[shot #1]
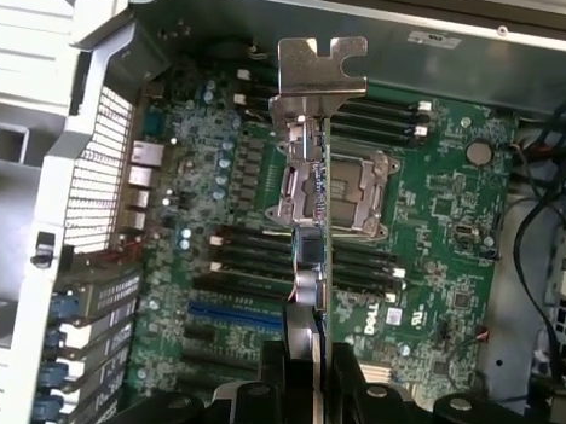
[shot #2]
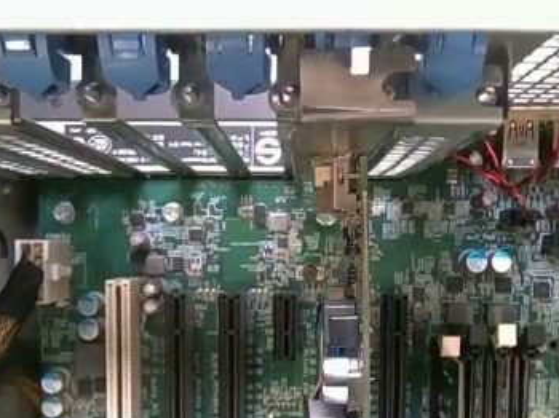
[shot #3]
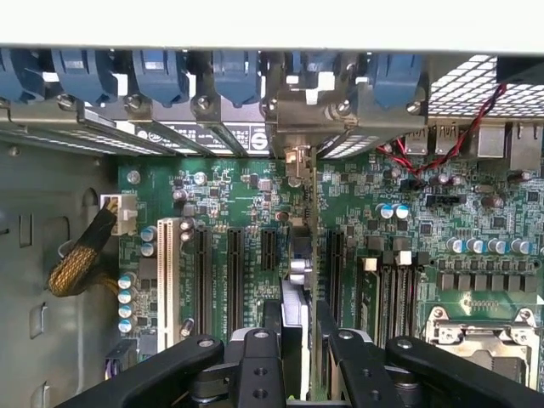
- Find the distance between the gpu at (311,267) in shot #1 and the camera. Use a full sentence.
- The camera is separated from the gpu at (311,267) in shot #1 by 15.9 cm.
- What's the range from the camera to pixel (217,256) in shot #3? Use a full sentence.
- Relative to the camera, pixel (217,256) in shot #3 sits at a depth of 20.9 cm.
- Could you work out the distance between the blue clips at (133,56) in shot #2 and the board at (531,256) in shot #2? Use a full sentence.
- Measured in 3D, the distance from the blue clips at (133,56) in shot #2 to the board at (531,256) in shot #2 is 17.5 cm.
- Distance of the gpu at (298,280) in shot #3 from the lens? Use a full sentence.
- The depth of the gpu at (298,280) in shot #3 is 16.7 cm.
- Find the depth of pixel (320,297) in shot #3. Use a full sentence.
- The distance from the camera to pixel (320,297) in shot #3 is 20.9 cm.
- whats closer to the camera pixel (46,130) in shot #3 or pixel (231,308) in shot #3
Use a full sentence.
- Between pixel (46,130) in shot #3 and pixel (231,308) in shot #3, the lens is nearest to pixel (46,130) in shot #3.
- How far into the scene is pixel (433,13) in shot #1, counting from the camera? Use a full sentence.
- Pixel (433,13) in shot #1 has a depth from the camera of 24.7 cm.
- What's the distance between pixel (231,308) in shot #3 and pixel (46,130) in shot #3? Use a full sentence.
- Measured in 3D, the distance from pixel (231,308) in shot #3 to pixel (46,130) in shot #3 is 14.1 cm.
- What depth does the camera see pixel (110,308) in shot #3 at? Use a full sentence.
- Judging by eye, pixel (110,308) in shot #3 is 21.3 cm from the camera.
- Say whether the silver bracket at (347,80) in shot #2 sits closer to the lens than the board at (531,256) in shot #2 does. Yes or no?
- Yes.
